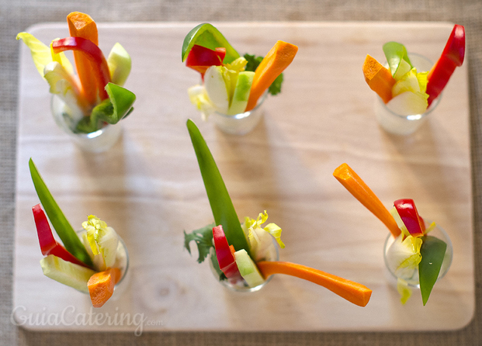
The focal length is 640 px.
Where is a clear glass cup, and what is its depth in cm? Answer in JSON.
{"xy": [405, 120], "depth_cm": 52.8}
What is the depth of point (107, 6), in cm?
67.1
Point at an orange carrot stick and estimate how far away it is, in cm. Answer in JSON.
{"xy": [320, 279], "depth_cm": 45.4}
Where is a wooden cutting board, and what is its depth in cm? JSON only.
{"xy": [254, 184], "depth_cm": 55.5}
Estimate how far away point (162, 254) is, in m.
0.546
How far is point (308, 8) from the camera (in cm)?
66.3
